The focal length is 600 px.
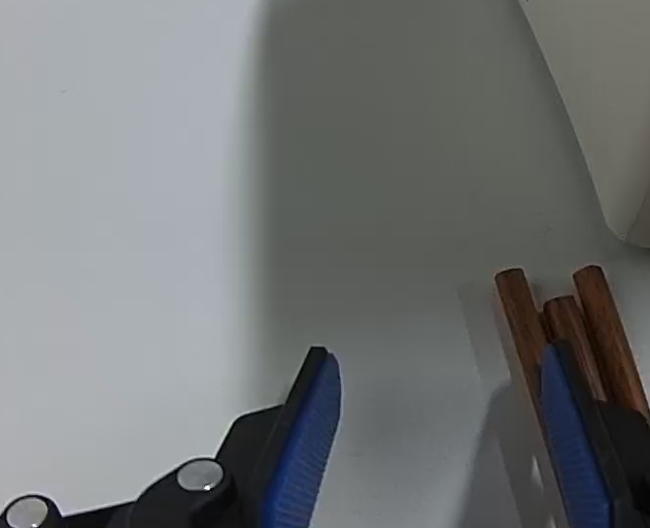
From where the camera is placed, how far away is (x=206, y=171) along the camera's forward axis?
192mm

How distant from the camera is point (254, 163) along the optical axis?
190 mm

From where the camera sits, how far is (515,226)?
159mm

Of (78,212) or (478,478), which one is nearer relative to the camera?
(478,478)

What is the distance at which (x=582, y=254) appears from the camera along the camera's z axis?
0.15 metres

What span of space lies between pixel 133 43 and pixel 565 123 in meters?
0.18

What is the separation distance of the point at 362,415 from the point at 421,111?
98mm

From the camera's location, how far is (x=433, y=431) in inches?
5.56

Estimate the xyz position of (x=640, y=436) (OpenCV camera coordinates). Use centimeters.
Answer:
(4.9, 2.9, 8.4)

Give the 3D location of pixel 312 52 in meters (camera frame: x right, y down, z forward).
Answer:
(-0.006, -0.076, 0.208)

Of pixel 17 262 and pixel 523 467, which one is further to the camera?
pixel 17 262

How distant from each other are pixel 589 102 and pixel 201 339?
0.12 m

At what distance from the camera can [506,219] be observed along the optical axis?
0.16m

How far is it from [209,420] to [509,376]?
0.256 ft

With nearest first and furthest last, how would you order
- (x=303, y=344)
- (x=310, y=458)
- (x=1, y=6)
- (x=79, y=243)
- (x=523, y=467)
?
(x=310, y=458)
(x=523, y=467)
(x=303, y=344)
(x=79, y=243)
(x=1, y=6)

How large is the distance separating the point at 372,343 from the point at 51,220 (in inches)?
4.71

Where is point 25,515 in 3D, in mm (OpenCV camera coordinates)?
(-48, 39, 79)

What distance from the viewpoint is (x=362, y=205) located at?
0.18 meters

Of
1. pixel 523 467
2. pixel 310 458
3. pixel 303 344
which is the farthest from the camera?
pixel 303 344

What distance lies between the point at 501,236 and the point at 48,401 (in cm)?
14.1

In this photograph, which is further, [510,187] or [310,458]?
[510,187]

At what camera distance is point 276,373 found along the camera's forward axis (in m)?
0.16

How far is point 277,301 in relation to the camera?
0.17 m
